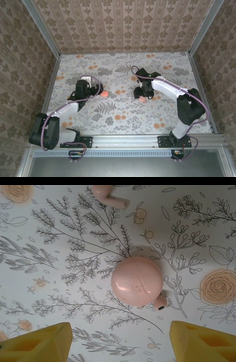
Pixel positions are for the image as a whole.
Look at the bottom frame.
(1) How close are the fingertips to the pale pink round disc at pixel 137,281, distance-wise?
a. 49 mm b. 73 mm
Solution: a
